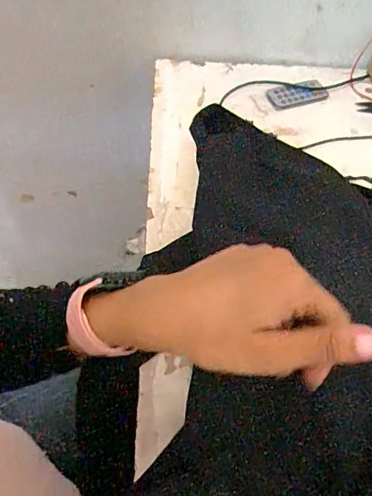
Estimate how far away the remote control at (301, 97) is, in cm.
58.8
